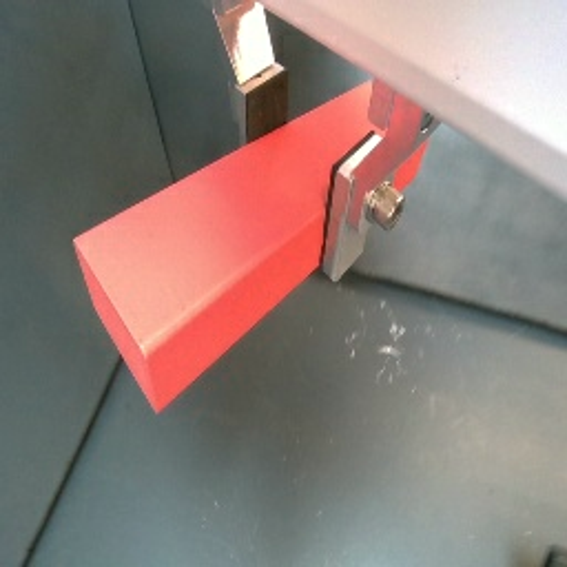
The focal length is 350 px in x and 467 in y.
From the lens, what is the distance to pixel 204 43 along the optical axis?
266 mm

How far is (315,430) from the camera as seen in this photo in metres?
0.22

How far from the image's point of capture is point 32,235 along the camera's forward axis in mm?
200

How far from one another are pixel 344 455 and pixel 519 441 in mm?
111

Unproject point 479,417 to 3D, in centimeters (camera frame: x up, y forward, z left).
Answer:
(-6.4, 22.2, -13.1)

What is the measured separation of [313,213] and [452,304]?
0.18 metres

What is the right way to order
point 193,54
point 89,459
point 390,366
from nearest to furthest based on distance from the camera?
point 89,459, point 390,366, point 193,54

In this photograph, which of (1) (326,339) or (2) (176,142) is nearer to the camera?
(1) (326,339)

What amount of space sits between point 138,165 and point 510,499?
0.30 metres

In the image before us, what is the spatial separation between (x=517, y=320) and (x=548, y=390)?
0.04 m

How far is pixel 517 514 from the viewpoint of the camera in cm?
19.7

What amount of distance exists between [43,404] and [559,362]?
0.33 m

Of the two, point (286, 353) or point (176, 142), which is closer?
point (286, 353)

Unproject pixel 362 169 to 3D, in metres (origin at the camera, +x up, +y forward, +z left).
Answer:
(0.029, 0.115, -0.028)

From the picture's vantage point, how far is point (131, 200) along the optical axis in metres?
0.25

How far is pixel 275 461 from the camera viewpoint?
209 mm

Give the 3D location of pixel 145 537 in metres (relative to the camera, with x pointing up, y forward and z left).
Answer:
(-0.104, 0.190, 0.073)

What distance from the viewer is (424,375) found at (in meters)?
0.23

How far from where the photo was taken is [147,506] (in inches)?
7.75

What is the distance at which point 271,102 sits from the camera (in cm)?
14.6

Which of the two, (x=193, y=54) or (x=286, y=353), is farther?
(x=193, y=54)

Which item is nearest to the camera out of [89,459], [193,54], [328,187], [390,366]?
[328,187]

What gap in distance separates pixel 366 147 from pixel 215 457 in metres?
0.16
